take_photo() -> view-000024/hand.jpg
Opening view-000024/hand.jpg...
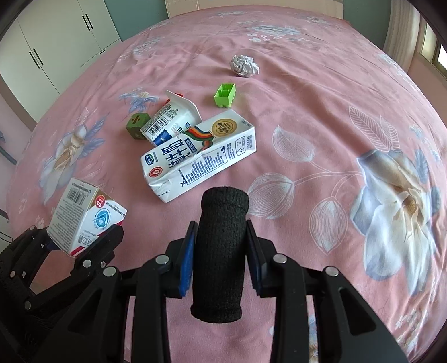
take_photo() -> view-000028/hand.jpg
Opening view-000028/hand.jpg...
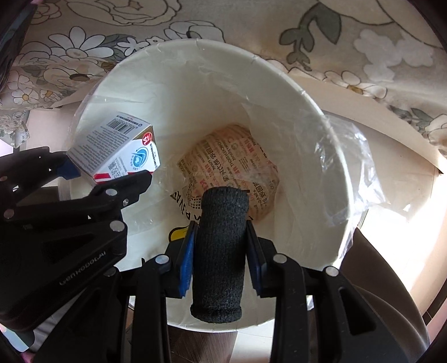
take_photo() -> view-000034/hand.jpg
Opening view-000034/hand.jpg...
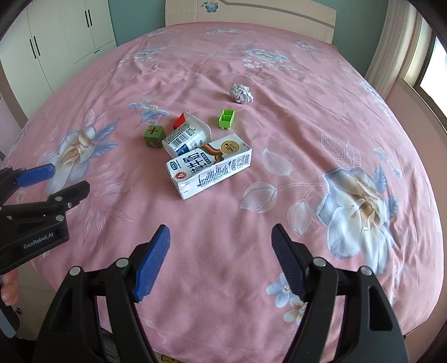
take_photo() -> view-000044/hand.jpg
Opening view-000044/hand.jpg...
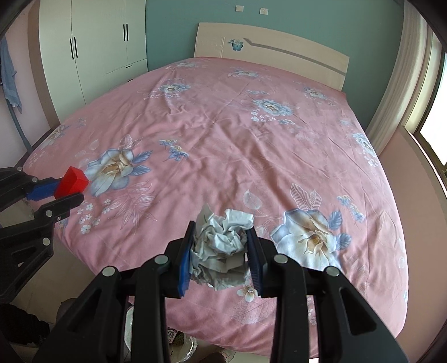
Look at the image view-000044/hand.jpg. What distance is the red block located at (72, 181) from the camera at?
Looks like 12.2 cm.
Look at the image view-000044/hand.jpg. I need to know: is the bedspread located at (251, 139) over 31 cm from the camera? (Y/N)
Y
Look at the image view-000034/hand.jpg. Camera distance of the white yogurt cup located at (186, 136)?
25.4 cm, roughly.
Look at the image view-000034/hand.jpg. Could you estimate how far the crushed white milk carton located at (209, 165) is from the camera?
I'd estimate 23.8 cm.
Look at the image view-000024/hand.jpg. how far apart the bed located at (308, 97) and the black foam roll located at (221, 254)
About 26.9 cm.
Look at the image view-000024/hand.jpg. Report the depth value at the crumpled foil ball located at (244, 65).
It's 26.5 cm away.
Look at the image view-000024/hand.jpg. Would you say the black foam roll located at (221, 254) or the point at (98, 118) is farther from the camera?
My answer is the point at (98, 118).
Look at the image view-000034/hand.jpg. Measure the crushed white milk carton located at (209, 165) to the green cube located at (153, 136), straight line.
Around 12.7 cm.
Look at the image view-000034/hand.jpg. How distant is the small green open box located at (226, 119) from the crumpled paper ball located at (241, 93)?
roughly 8.8 cm
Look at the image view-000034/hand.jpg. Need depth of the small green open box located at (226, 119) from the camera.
That's 32.6 cm.
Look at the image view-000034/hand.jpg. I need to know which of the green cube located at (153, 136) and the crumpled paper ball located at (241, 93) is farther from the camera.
That's the crumpled paper ball.
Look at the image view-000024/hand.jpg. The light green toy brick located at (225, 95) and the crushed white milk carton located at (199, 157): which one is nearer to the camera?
Closer: the crushed white milk carton
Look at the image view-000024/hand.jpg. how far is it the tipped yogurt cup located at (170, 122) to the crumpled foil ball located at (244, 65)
The distance is about 18.8 cm.
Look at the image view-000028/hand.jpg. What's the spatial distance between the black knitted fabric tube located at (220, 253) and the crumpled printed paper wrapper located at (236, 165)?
I'd say 29.5 cm.
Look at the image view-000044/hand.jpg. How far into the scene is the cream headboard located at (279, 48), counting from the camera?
The depth is 144.2 cm.
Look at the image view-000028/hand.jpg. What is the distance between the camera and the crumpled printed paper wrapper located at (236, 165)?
Depth: 37.4 cm.
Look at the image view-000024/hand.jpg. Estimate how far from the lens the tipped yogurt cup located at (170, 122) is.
It's roughly 18.6 cm from the lens.
